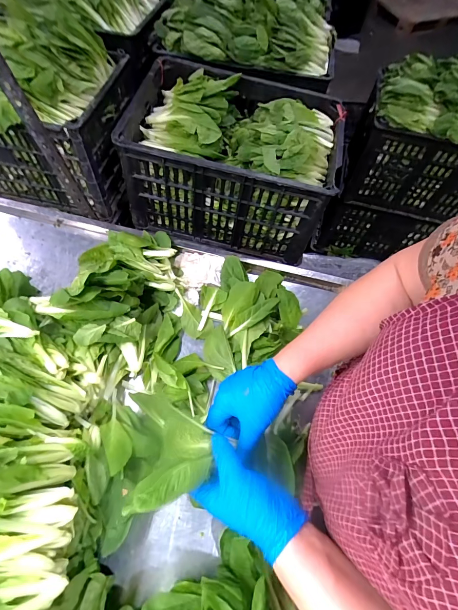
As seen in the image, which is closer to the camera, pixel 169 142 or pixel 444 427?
pixel 444 427

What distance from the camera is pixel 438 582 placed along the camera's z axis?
0.182 metres

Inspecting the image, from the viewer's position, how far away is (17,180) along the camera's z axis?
30.18 inches

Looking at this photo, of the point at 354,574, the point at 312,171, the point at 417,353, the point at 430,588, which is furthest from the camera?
the point at 312,171

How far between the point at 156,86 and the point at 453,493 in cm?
86.4

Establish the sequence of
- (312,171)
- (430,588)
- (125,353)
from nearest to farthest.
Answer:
(430,588) → (125,353) → (312,171)

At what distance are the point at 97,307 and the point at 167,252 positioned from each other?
6.79 inches

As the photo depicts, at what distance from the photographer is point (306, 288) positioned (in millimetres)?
645

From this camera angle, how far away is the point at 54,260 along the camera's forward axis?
0.642 m

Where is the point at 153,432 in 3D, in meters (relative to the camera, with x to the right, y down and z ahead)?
(-0.122, 0.205, 0.483)

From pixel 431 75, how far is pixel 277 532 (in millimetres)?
1123

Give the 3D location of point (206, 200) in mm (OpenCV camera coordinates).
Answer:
(-53, -241, 692)

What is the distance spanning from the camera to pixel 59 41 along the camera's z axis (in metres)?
0.611

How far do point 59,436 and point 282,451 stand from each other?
0.319 metres

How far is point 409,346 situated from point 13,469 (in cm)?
42.7

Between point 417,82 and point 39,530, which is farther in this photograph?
point 417,82

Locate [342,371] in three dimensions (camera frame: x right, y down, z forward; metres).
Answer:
(0.158, 0.093, 0.418)

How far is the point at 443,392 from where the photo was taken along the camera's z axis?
0.218m

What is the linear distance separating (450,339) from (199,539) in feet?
1.465

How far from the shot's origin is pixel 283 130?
630mm

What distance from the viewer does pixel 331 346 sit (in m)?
0.390

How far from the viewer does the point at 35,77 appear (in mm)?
577

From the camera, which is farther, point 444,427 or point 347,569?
point 347,569
